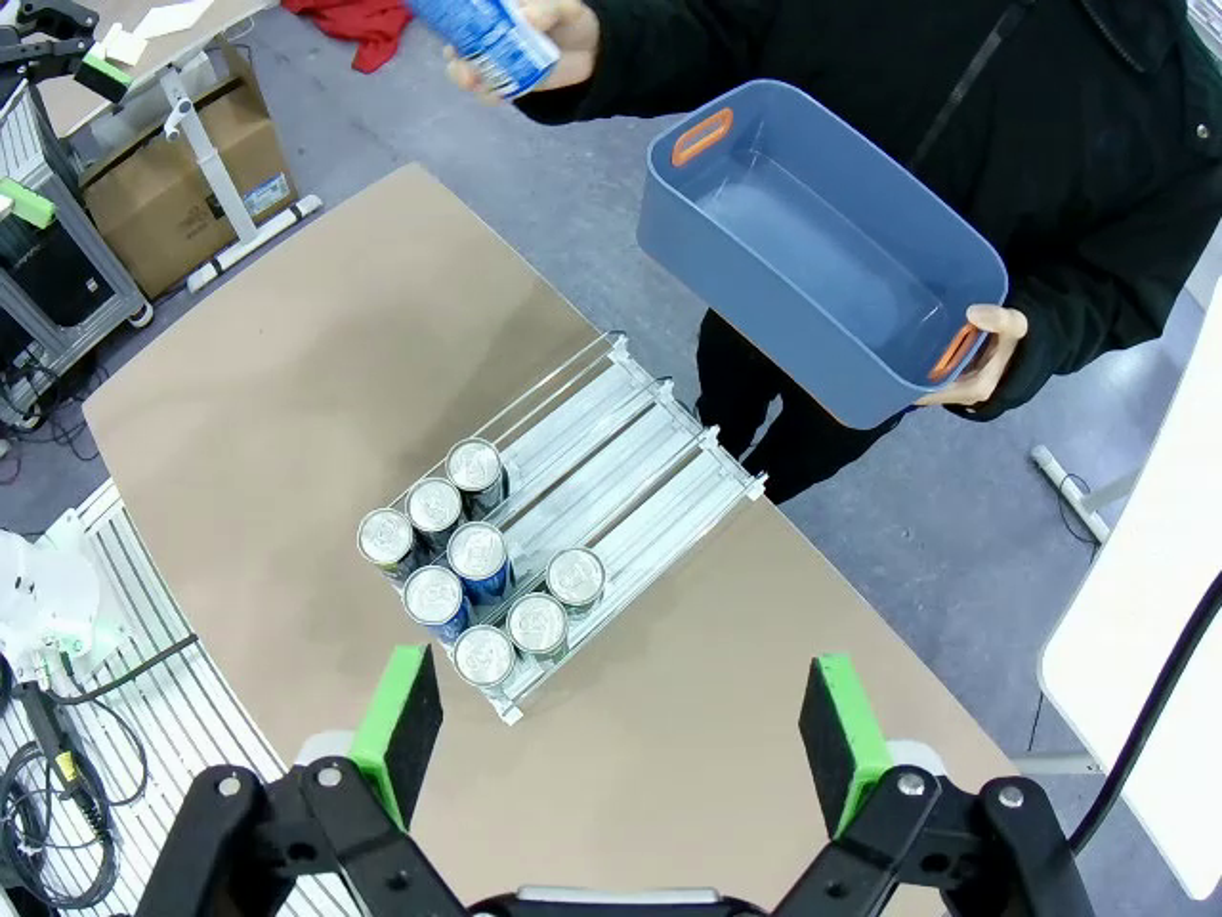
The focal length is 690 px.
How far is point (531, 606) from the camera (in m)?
0.57
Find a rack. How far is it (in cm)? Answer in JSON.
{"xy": [617, 476], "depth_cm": 75.9}
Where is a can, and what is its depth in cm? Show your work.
Pixel: (434, 600)
Endpoints: (418, 622), (459, 581)
Size in pixels = sqrt((459 - 418)^2 + (622 - 581)^2) = 58 px
Actual size ≈ 5.0 cm
Depth = focal length * actual size / size in pixels = 690 * 5.0 / 58 = 59.5 cm
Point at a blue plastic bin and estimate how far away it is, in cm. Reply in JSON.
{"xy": [825, 253], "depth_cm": 58.4}
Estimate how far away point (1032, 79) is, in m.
0.44
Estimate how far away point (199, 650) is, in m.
0.78
